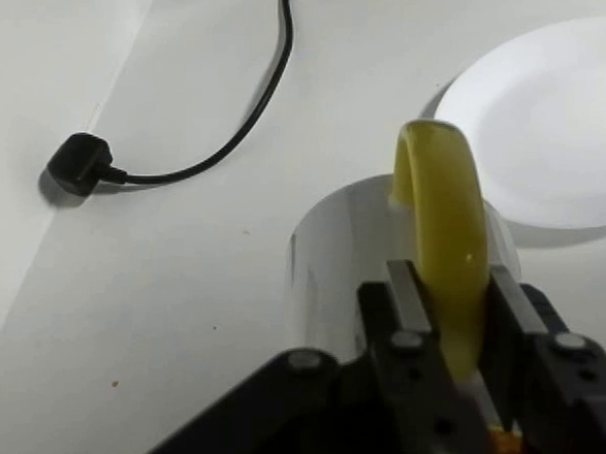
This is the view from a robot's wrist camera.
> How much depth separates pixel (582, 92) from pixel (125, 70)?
245 millimetres.
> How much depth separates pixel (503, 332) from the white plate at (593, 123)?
323 millimetres.
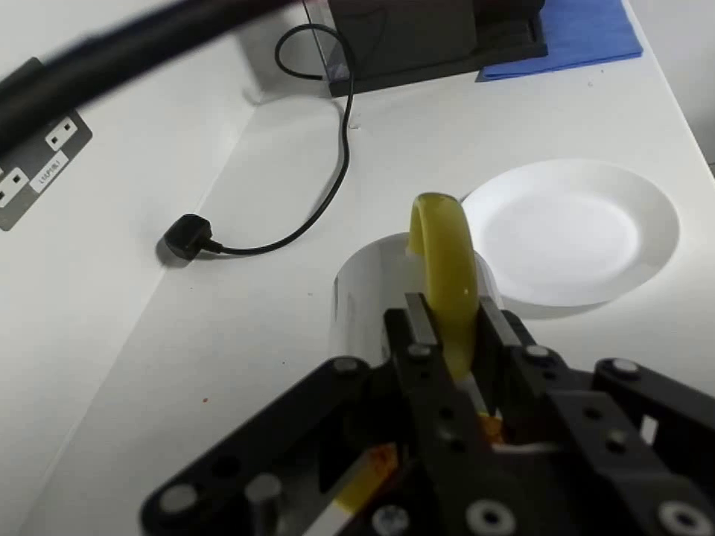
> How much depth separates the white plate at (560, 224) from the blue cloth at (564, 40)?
228 millimetres.
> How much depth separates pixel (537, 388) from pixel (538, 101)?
523 millimetres.
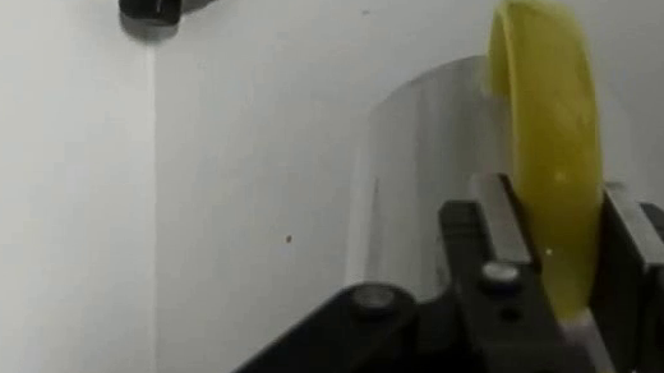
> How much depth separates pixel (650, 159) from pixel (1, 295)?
148 millimetres.
